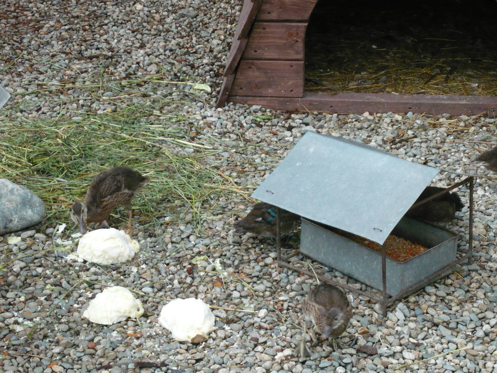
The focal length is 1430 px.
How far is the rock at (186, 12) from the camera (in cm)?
569.7
